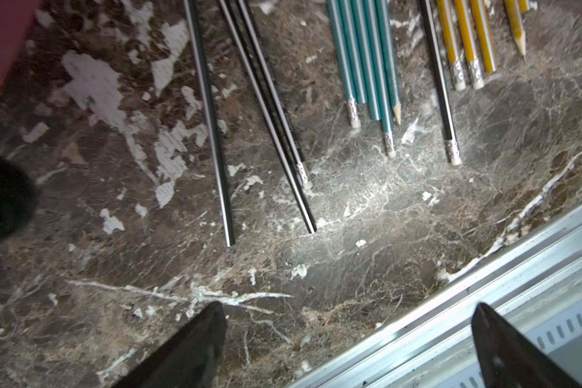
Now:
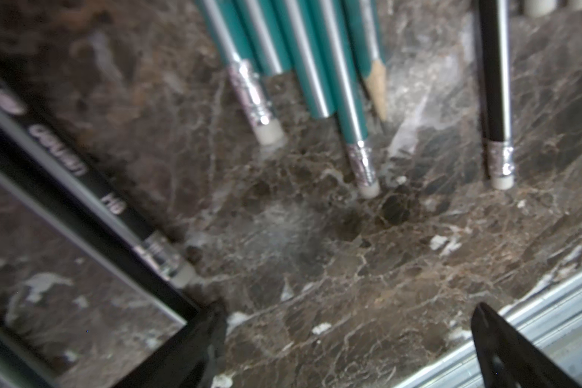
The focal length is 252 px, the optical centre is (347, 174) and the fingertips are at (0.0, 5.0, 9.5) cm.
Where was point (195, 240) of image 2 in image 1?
[315, 171]
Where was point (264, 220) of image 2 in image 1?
[345, 166]
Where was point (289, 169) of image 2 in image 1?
[359, 143]
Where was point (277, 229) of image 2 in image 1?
[349, 172]
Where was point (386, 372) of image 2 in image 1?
[396, 297]
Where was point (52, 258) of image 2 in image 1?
[261, 169]
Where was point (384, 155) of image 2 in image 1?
[399, 142]
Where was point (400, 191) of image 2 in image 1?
[406, 162]
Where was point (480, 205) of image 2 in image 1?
[447, 176]
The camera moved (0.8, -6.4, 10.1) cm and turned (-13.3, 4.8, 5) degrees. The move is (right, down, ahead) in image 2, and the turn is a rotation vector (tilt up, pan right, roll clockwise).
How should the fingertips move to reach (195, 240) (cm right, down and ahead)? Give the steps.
Match in image 1: (315, 171)
Lens distortion: small
Corrected for the turn = (315, 171) rotated by (13.3, -4.8, -5) degrees = (289, 115)
Disparity in y = 115 - 240 = -125 px
Pixels from centre = 115 - 174 = -59 px
Depth = (focal length * move down - pixels from centre * move ahead) / disparity = (252 * (-6.4) - (-59) * 10.1) / (-125) = (-1612.8 - (-595.9)) / (-125) = -1016.9 / (-125) = 8.1 cm
Right of the camera = (x - centre x) * depth / focal length = (195 - 347) * 8.1 / 252 = -4.9 cm
Down from the camera = (y - centre y) * depth / focal length = (240 - 174) * 8.1 / 252 = 2.1 cm
From the fingertips = (right, down, depth) - fingertips = (-4.9, 2.1, 8.1) - (0.0, 5.0, 9.5) = (-4.9, -2.9, -1.4) cm
If I closed now, would that point be between the fingertips? no
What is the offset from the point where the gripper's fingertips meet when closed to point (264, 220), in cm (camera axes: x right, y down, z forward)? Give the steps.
Match in image 1: (345, 166)
Lens distortion: small
Corrected for the turn = (345, 166) rotated by (13.3, -4.8, -5) degrees = (320, 107)
Disparity in y = 107 - 220 = -113 px
Pixels from centre = 107 - 174 = -67 px
Depth = (focal length * move down - pixels from centre * move ahead) / disparity = (252 * (-6.4) - (-67) * 10.1) / (-113) = (-1612.8 - (-676.7)) / (-113) = -936.1 / (-113) = 8.3 cm
Right of the camera = (x - centre x) * depth / focal length = (264 - 347) * 8.3 / 252 = -2.7 cm
Down from the camera = (y - centre y) * depth / focal length = (220 - 174) * 8.3 / 252 = 1.5 cm
From the fingertips = (right, down, depth) - fingertips = (-2.7, 1.5, 8.3) - (0.0, 5.0, 9.5) = (-2.7, -3.5, -1.2) cm
If I closed now, would that point be between the fingertips? no
